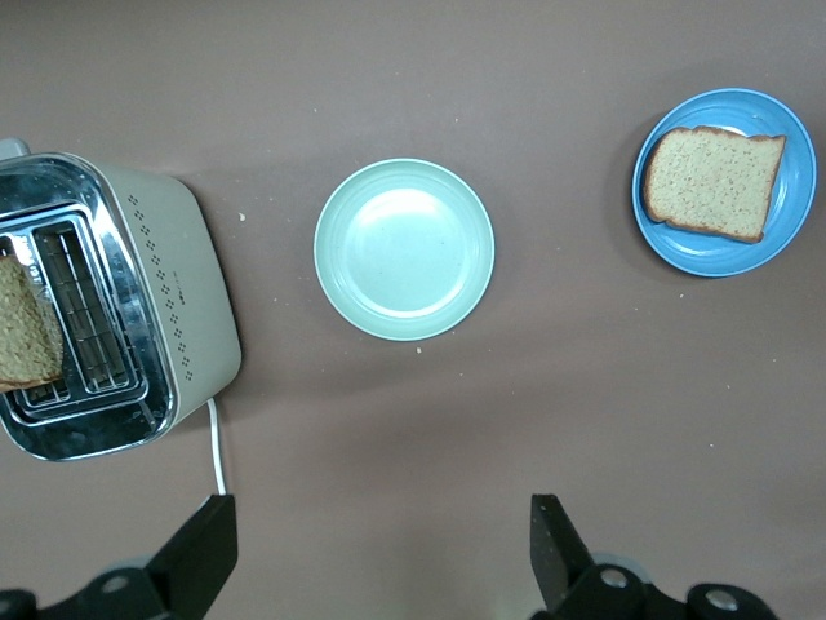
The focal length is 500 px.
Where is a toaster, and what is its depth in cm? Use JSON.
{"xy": [110, 239], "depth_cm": 39.2}
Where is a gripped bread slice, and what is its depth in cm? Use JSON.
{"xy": [710, 175], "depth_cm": 53.8}
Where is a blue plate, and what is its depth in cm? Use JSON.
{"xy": [750, 113], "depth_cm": 54.1}
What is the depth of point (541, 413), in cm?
60.4
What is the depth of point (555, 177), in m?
0.561
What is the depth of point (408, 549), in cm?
63.4
